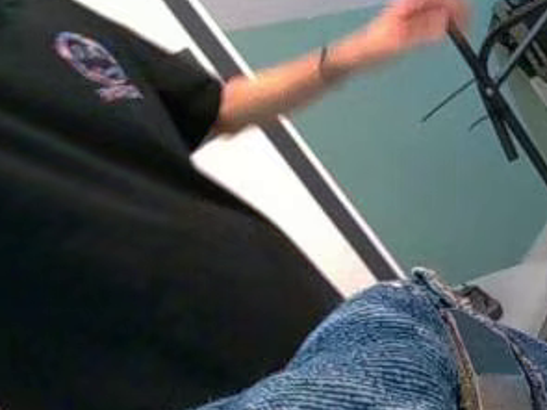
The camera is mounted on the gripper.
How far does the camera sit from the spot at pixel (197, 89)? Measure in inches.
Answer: ~40 in
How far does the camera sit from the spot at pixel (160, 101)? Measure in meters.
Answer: ~0.92 m
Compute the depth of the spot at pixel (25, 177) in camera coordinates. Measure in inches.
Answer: ~28 in
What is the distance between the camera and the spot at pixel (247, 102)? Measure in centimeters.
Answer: ~106 cm
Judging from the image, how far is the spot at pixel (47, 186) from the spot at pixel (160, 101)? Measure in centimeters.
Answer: ~25 cm
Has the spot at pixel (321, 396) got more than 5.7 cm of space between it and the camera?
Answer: yes
